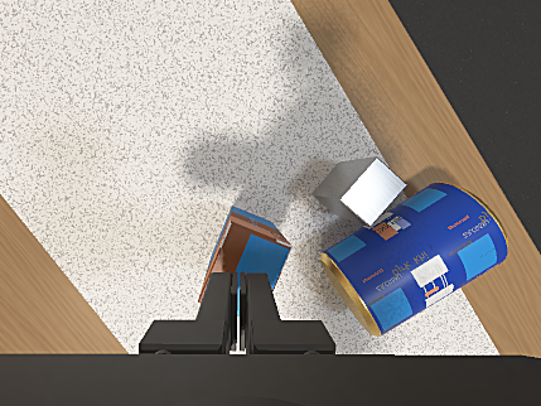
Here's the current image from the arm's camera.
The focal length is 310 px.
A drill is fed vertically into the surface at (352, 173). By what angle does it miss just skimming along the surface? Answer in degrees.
0°.

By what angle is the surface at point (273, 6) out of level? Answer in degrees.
0°.

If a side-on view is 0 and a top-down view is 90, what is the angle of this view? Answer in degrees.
82°.

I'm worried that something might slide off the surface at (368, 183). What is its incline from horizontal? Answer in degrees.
0°.

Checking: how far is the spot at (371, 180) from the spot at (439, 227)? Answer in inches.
2 in.

